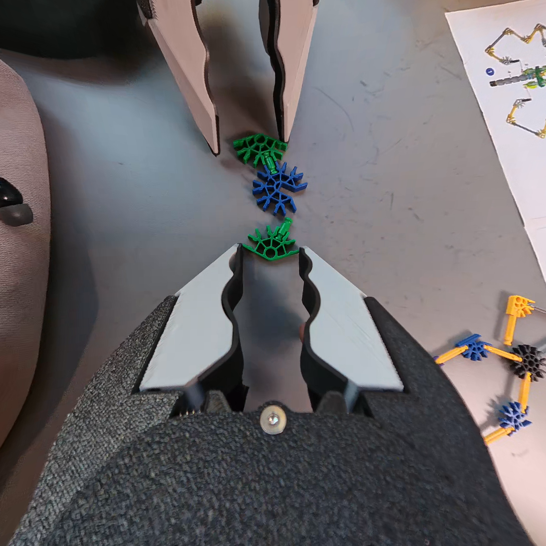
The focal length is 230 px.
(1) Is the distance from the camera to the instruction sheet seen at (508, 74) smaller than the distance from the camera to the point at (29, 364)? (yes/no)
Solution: No
